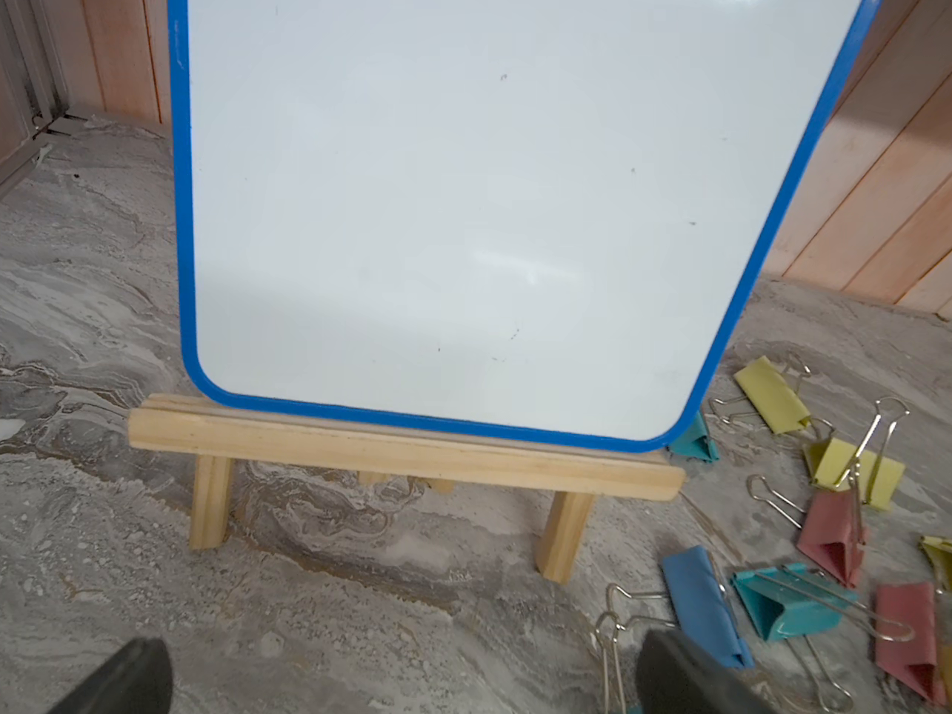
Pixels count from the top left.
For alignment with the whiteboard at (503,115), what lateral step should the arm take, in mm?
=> right 32
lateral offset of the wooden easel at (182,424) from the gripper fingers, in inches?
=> left 3.2
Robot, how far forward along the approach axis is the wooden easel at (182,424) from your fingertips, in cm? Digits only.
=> 9.3
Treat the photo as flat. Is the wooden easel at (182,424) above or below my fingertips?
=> above
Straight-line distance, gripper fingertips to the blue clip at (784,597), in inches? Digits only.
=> 10.7
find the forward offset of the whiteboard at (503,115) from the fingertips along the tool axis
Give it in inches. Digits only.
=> 4.5
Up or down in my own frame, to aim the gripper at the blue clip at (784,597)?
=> down
